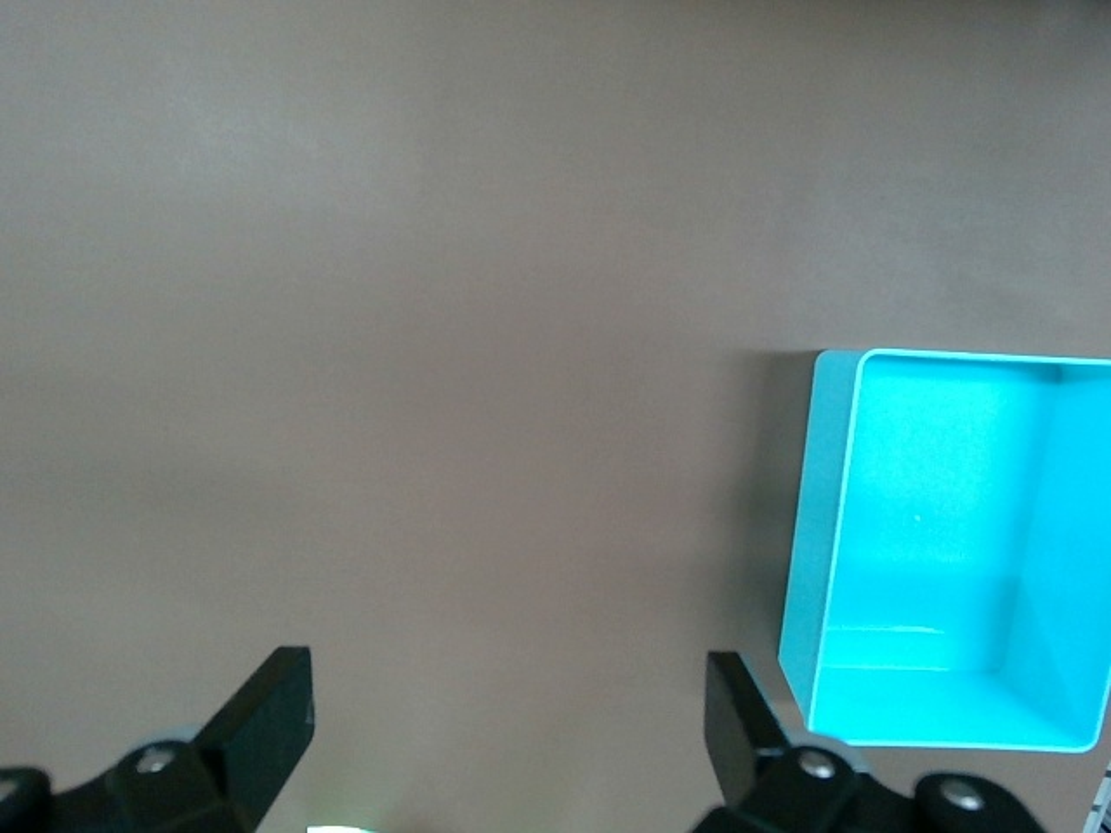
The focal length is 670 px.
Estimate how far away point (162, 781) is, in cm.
10.1
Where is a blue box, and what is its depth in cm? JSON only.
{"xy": [950, 582], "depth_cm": 62.3}
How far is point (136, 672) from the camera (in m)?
0.62
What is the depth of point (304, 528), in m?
0.59
